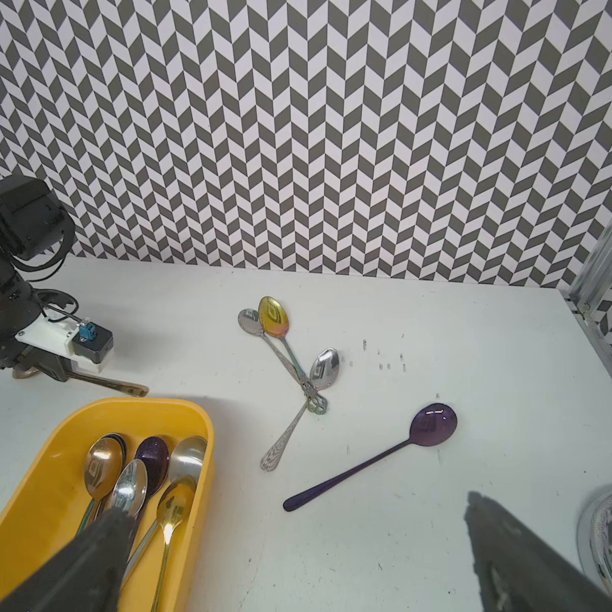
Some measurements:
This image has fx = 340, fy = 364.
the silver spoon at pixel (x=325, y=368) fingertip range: 0.36 m
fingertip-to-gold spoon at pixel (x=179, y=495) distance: 0.28 m
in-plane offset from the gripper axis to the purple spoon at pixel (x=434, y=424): right 0.18 m, then down 0.18 m
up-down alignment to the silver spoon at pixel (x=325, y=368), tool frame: down 0.17 m
